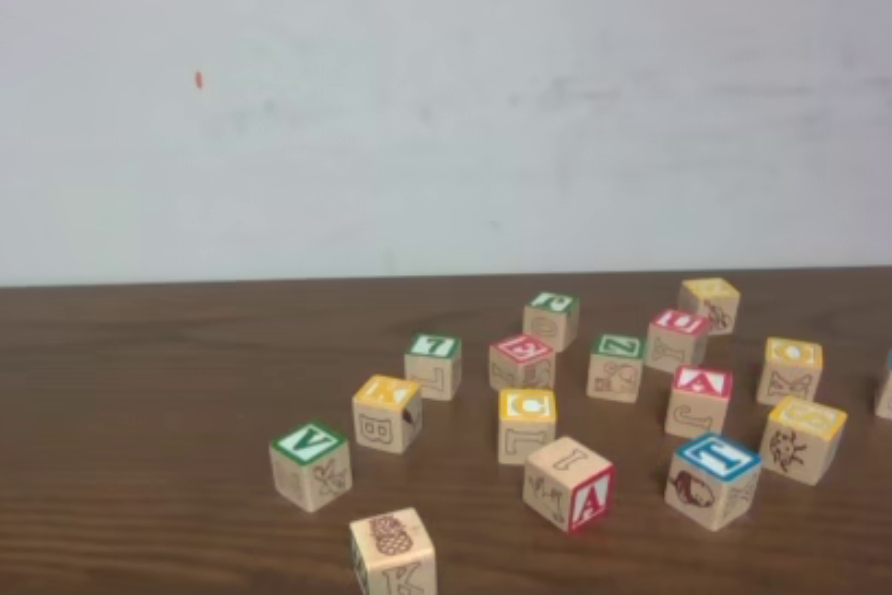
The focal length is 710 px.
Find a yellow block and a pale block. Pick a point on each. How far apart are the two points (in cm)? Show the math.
Yellow block: at (805, 414), depth ≈ 36.1 cm
Pale block: at (388, 410), depth ≈ 38.8 cm
Difference across the image ≈ 21.3 cm
Depth difference = 38.8 - 36.1 = 2.7 cm
Distance = √(difference across the image² + depth difference²) = √(21.3² + 2.7²) = 21.5 cm
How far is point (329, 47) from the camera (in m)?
0.530
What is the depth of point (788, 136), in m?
0.542
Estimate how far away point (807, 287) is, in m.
0.554
